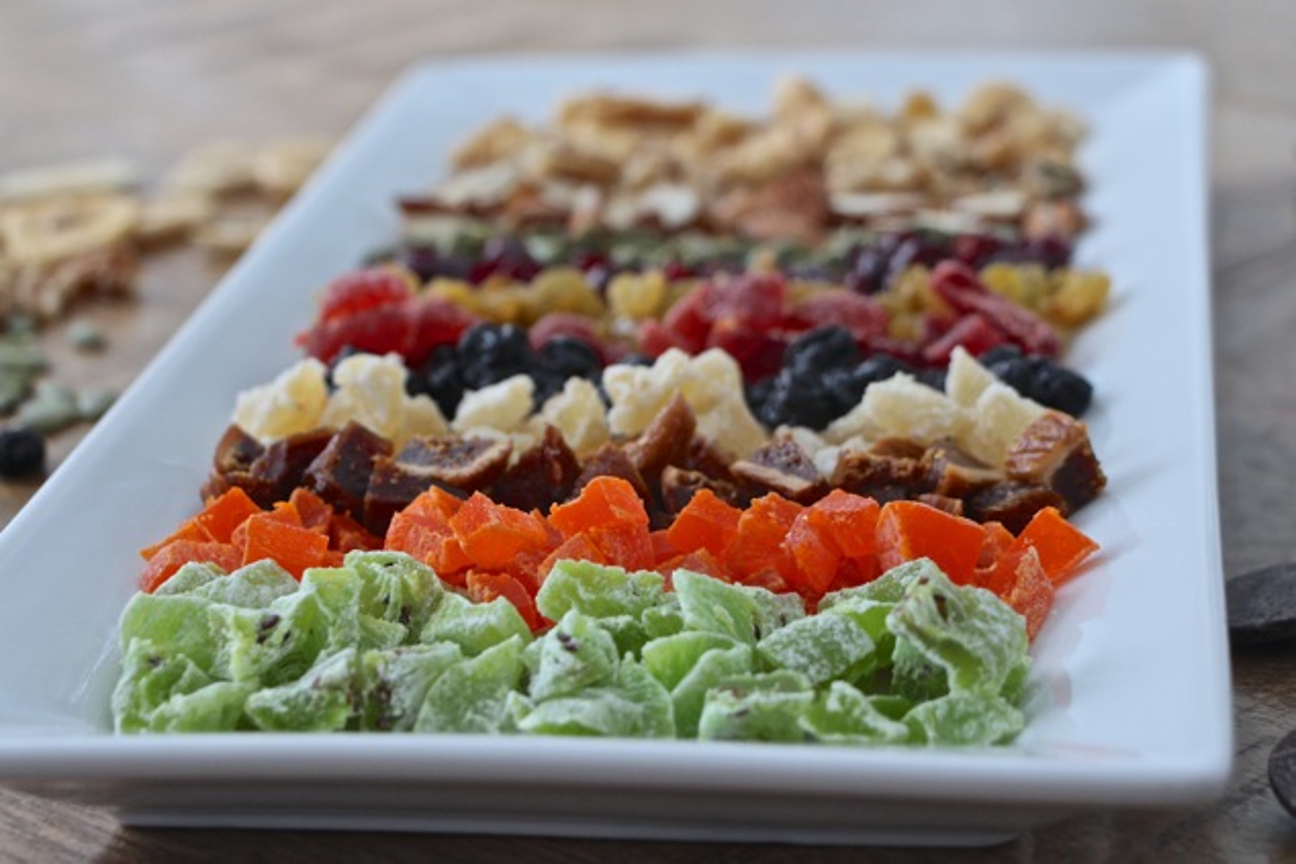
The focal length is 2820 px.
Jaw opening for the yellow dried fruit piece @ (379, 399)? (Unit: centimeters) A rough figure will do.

Close to 1cm.

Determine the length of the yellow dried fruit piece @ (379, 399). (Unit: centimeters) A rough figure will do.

It's 2cm long.

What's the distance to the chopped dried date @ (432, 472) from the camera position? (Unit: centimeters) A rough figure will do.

I'd say 40cm.

